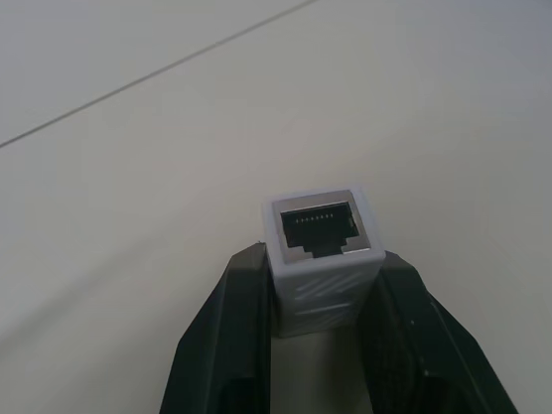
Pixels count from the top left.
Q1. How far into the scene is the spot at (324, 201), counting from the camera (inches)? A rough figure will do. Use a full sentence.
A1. The z-distance from the camera to the spot at (324, 201) is 3 in.

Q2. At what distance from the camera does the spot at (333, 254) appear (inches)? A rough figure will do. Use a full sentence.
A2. From where the picture was taken, the spot at (333, 254) is about 3 in away.

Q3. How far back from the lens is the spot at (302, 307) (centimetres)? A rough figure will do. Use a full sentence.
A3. Relative to the camera, the spot at (302, 307) sits at a depth of 8 cm.

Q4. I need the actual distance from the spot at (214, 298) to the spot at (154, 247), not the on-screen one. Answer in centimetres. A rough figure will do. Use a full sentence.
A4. The distance from the spot at (214, 298) to the spot at (154, 247) is 4 cm.

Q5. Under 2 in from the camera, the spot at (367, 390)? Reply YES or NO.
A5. NO.

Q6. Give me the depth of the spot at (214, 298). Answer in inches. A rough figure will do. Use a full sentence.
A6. Looking through the camera, the spot at (214, 298) is about 3 in away.

